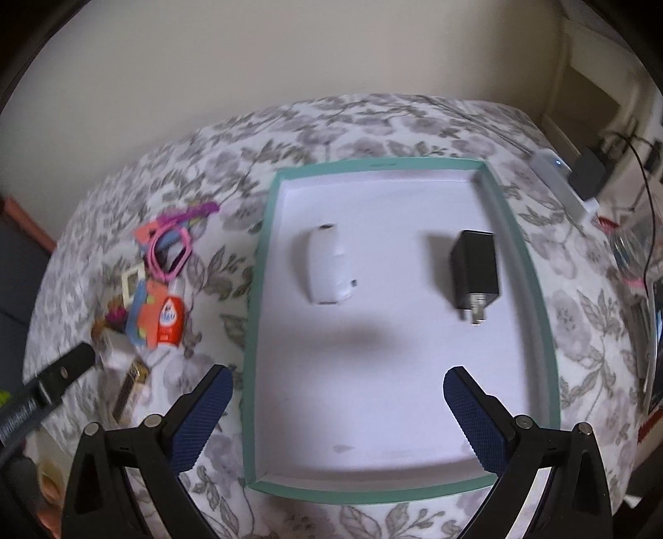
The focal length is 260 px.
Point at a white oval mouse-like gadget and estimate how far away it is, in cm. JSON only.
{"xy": [330, 281], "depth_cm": 18.1}
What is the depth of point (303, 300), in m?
0.217
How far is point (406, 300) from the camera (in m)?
0.203
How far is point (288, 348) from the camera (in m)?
0.202
